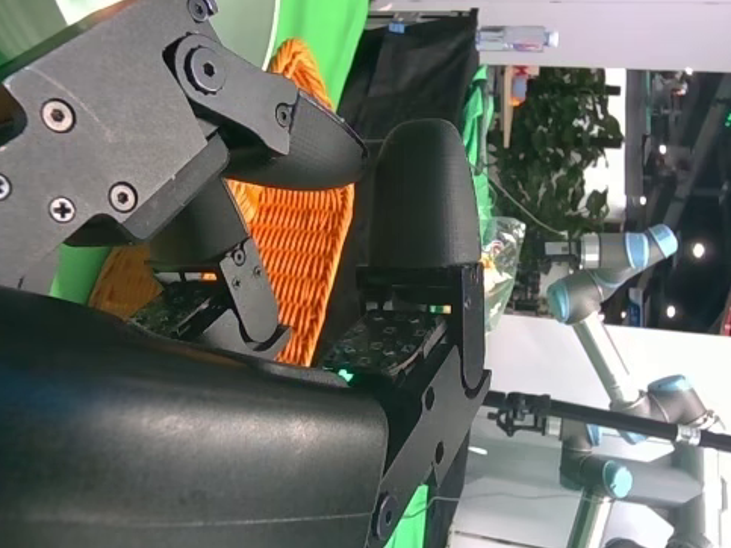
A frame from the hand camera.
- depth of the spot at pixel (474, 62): 1283 millimeters
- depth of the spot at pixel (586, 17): 2703 millimeters
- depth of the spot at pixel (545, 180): 4948 millimeters
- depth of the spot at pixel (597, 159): 5003 millimeters
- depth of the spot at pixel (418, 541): 1047 millimeters
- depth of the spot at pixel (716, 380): 1763 millimeters
